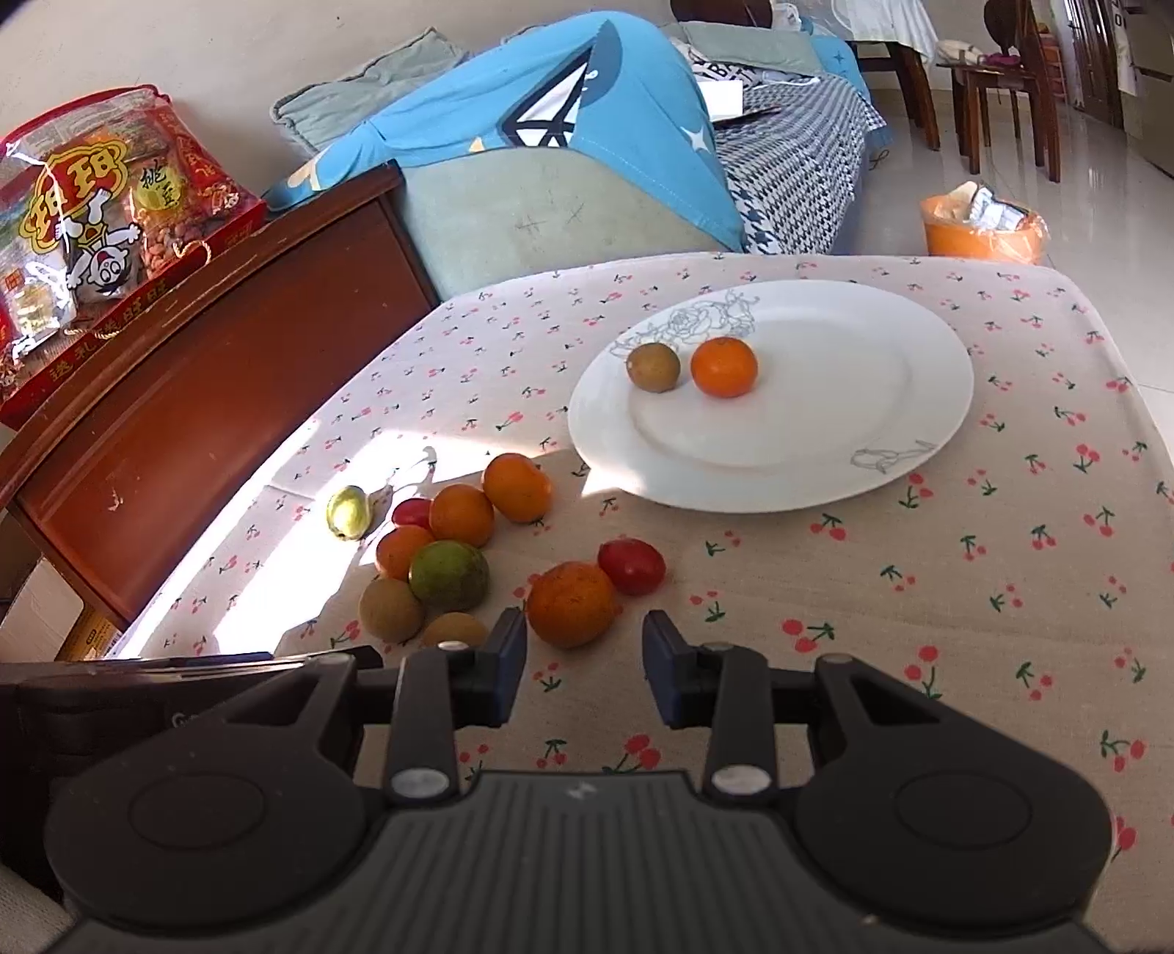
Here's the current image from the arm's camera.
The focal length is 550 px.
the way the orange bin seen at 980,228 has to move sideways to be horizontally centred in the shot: left.
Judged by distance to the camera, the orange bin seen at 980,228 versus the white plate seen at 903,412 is farther.
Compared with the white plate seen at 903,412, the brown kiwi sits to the left in the photo.
